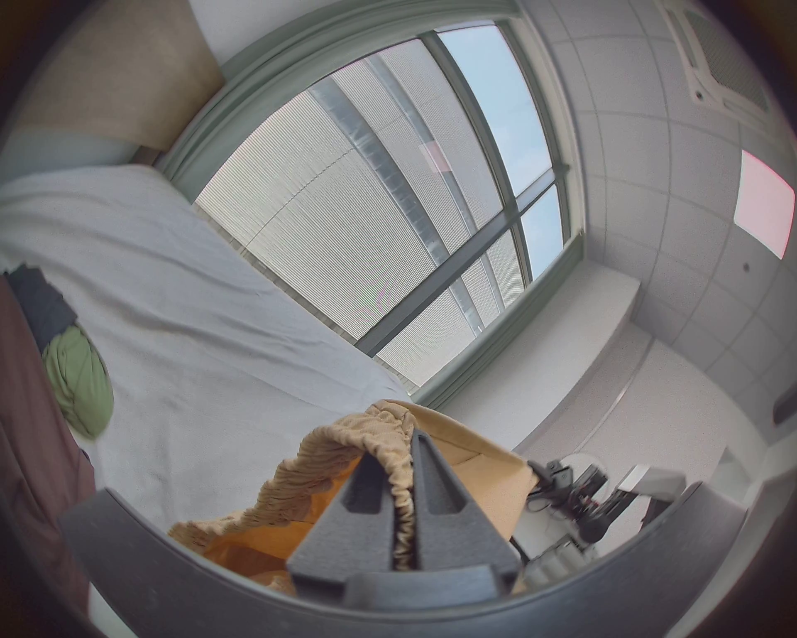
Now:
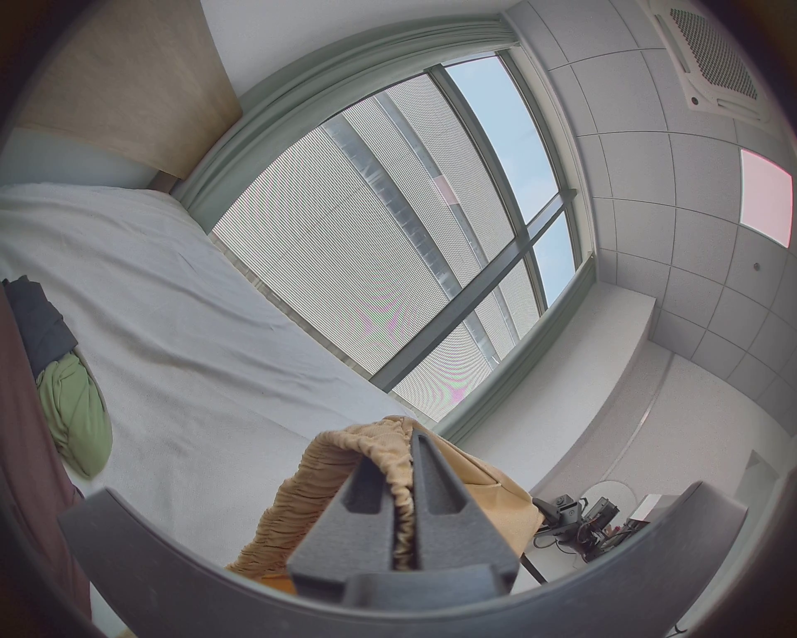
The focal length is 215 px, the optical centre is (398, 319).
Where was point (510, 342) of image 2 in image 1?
[495, 310]
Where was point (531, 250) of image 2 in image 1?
[519, 221]
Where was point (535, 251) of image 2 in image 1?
[523, 223]
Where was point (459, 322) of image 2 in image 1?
[445, 288]
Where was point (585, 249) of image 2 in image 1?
[574, 225]
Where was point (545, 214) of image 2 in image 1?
[536, 187]
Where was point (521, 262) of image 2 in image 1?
[508, 232]
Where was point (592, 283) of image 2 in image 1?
[579, 260]
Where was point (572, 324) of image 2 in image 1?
[555, 298]
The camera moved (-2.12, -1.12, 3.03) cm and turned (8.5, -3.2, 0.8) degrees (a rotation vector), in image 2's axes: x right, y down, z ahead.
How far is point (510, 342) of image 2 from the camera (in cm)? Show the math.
Match in image 1: (495, 310)
Lens distortion: too large to triangulate
Depth ≈ 189.9 cm
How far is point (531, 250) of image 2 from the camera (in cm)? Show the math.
Match in image 1: (519, 221)
Lens distortion: too large to triangulate
Depth ≈ 163.2 cm
